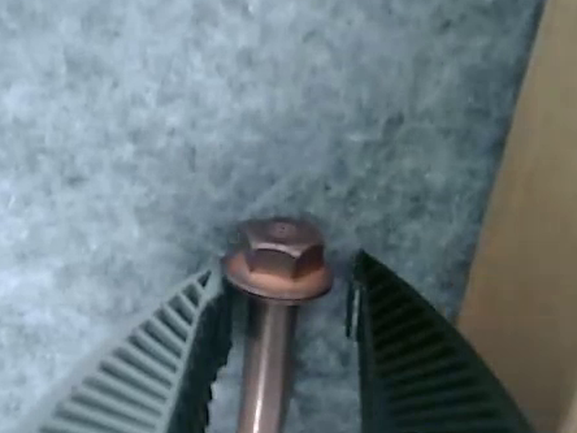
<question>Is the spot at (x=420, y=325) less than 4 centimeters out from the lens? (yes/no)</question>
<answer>no</answer>
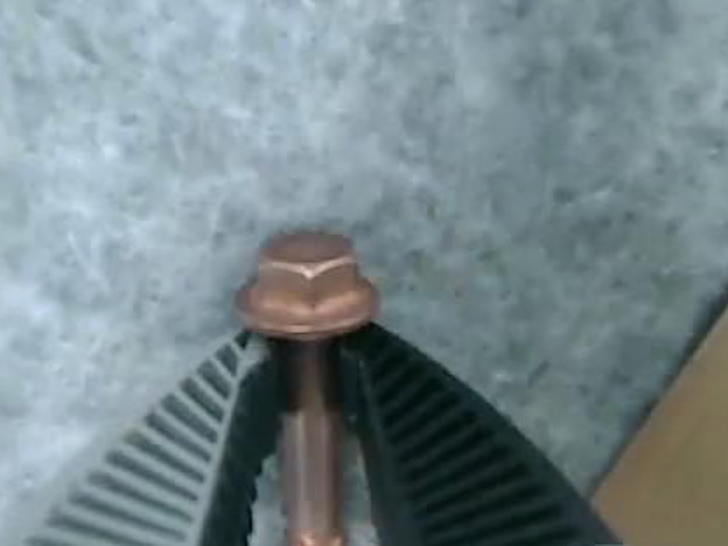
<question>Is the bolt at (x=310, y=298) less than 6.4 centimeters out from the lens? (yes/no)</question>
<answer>no</answer>
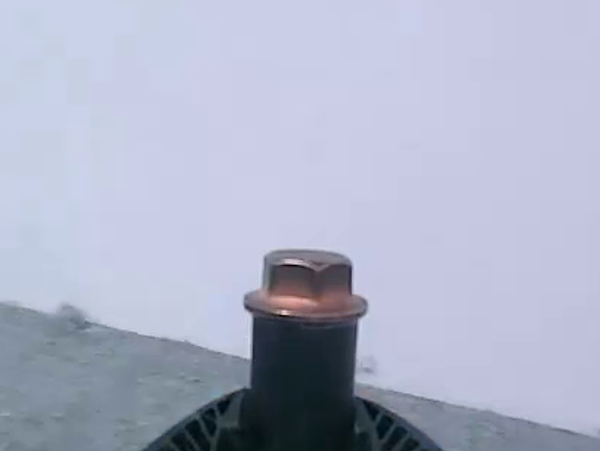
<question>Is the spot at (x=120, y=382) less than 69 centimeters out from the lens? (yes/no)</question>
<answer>yes</answer>
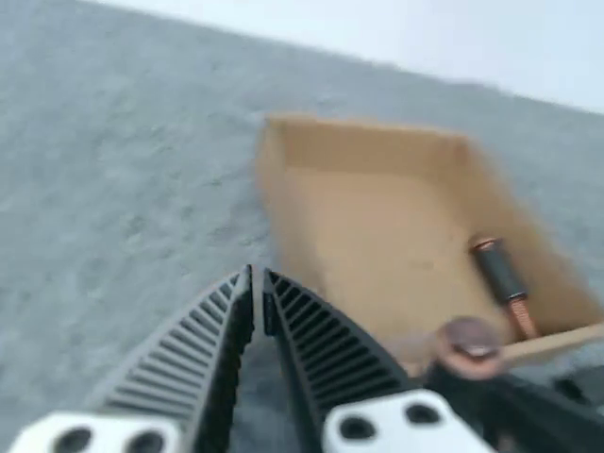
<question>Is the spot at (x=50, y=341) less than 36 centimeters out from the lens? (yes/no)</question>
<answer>yes</answer>
